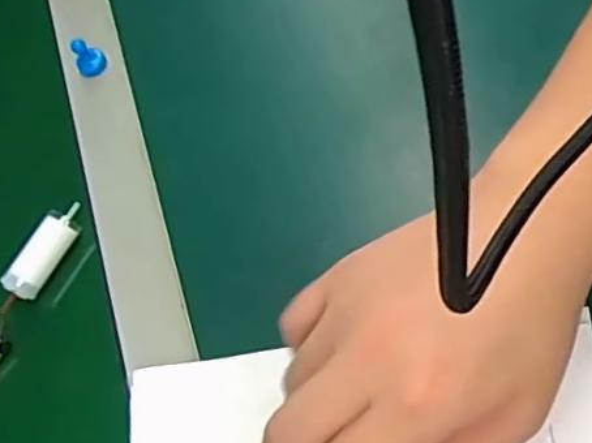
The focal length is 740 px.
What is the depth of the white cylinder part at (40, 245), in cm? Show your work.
Endpoints: (78, 202), (12, 296)
Physical size ≈ 6.7 cm
Size in pixels = √((78 - 12)² + (296 - 202)²) = 115 px
Depth = focal length × physical size / size in pixels = 740 × 6.7 / 115 = 43.1 cm
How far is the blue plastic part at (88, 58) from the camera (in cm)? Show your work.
Endpoints: (83, 39), (83, 76)
Physical size ≈ 2.4 cm
Size in pixels = 76 - 39 = 37 px
Depth = focal length × physical size / size in pixels = 740 × 2.4 / 37 = 48.0 cm
